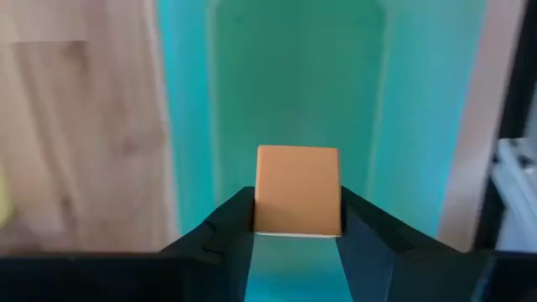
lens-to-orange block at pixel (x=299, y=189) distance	94 mm
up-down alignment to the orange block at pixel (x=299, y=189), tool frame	12 mm up
